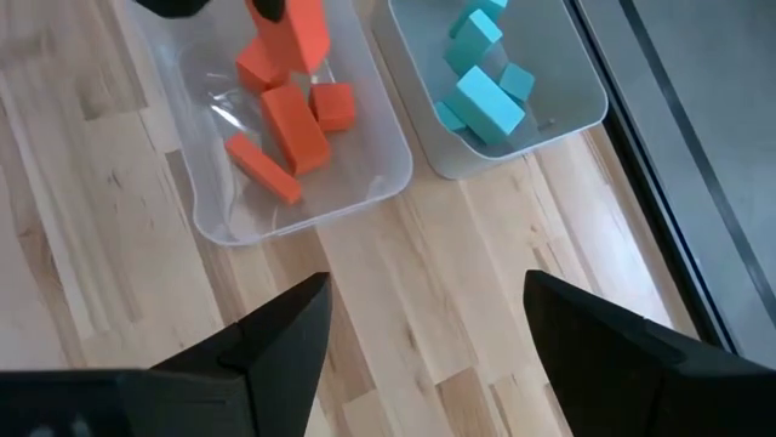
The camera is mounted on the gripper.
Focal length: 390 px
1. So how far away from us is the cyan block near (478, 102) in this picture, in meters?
0.326
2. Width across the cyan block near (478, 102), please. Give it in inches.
1.6
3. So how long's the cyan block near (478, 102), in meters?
0.060
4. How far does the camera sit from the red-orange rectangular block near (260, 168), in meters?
0.286
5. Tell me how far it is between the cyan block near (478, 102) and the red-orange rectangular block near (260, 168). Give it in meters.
0.182
